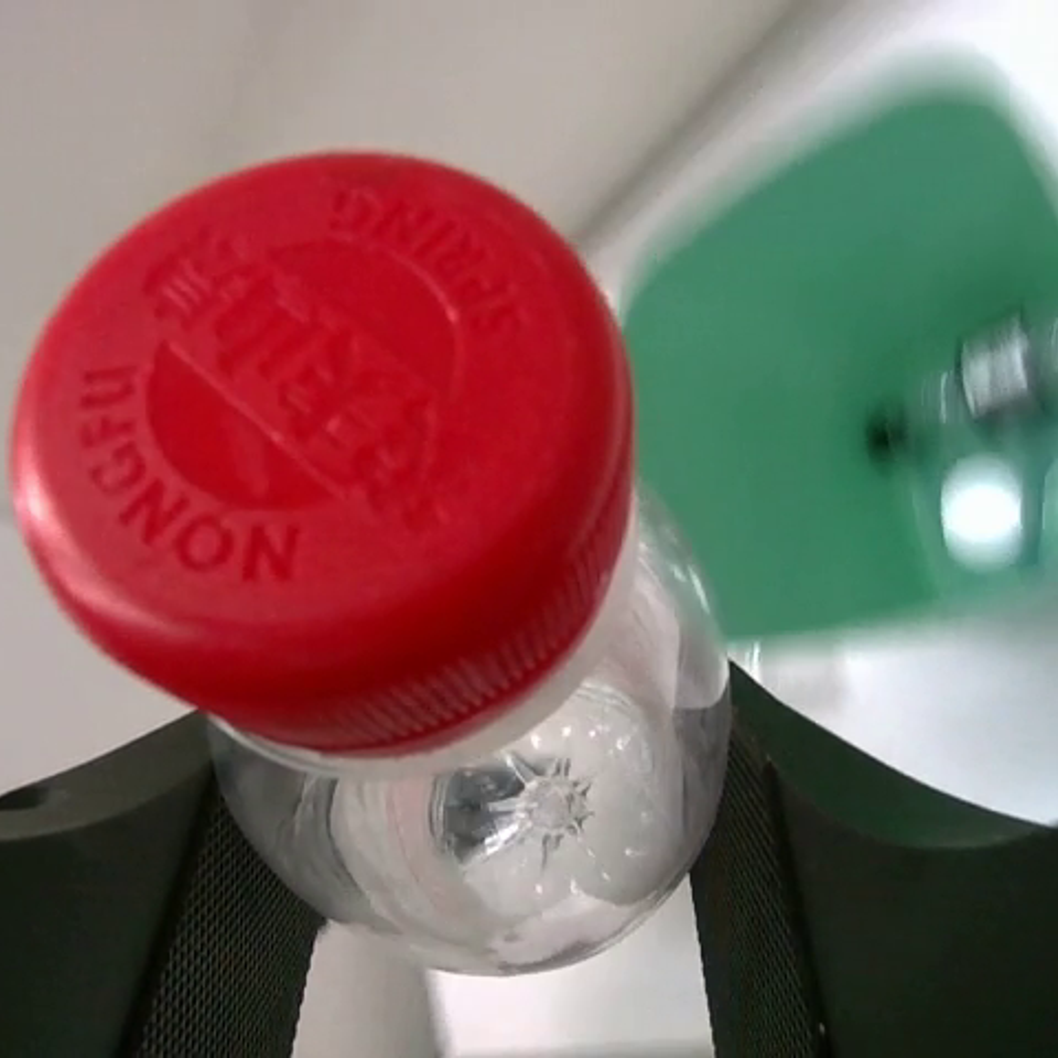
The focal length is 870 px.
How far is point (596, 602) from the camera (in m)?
0.067
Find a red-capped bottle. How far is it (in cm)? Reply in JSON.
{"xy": [322, 435], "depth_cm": 5.7}
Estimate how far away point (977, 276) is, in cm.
46.3
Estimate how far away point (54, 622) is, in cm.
95.5
